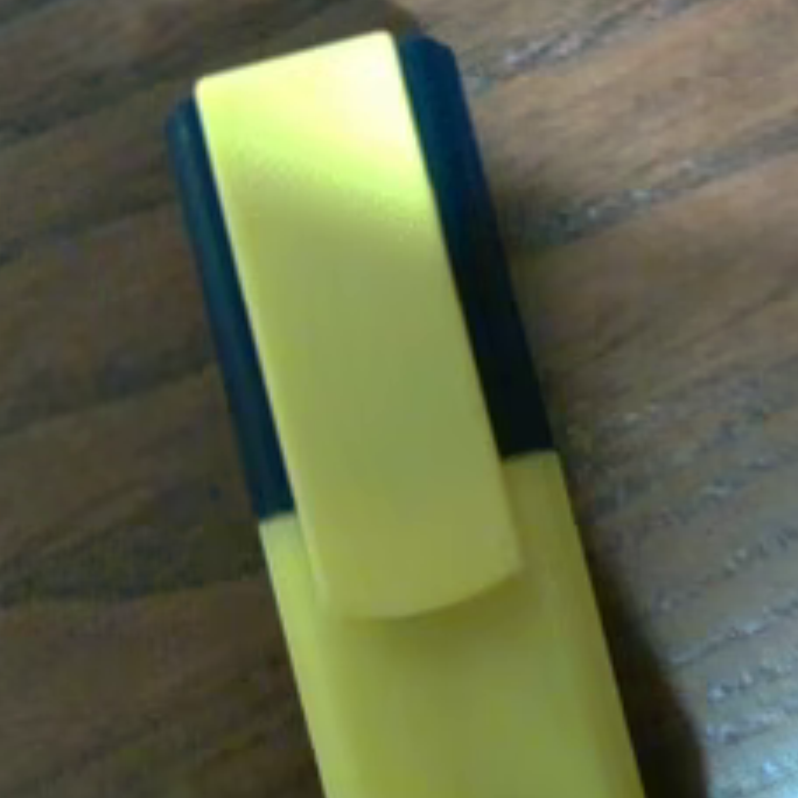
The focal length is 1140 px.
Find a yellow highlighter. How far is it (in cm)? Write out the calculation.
Location: (421, 551)
Opposite edges: (288, 635), (584, 561)
Apparent size = sqrt((584 - 288)^2 + (635 - 561)^2) = 305 px
Physical size ≈ 2.3 cm
Distance = focal length * physical size / apparent size = 1140 * 2.3 / 305 = 8.6 cm
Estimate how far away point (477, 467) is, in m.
0.083
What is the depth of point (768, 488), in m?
0.099
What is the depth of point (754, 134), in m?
0.098
